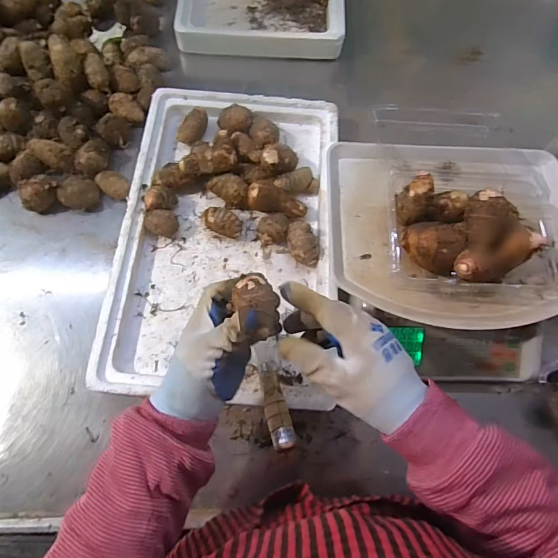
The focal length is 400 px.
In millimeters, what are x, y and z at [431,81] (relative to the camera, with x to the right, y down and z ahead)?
(282, -369, 730)

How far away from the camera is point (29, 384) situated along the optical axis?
1.733 ft

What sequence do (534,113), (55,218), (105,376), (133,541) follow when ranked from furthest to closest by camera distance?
(534,113)
(55,218)
(105,376)
(133,541)

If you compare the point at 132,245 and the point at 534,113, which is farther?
the point at 534,113

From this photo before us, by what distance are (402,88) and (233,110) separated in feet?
1.110

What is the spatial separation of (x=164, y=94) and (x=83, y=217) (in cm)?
23.5

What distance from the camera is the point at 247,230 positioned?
58.4cm

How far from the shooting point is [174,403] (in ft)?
1.142

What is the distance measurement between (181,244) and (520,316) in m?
0.431

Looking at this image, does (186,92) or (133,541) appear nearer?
(133,541)

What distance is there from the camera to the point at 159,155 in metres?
0.610

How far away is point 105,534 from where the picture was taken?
0.313 meters

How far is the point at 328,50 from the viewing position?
712 mm

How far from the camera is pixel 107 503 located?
0.322 m

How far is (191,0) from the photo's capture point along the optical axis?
69.9 cm

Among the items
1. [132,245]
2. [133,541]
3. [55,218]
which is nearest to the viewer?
[133,541]

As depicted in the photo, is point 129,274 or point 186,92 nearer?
point 129,274

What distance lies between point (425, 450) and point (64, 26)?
0.854 metres

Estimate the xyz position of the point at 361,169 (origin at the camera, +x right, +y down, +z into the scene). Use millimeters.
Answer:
(107, -145, 520)

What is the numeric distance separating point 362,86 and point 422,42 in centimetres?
18.1

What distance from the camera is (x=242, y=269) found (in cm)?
56.8

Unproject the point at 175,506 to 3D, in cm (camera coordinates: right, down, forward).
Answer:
(-8.6, 18.4, 34.2)

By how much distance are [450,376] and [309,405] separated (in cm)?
18.3
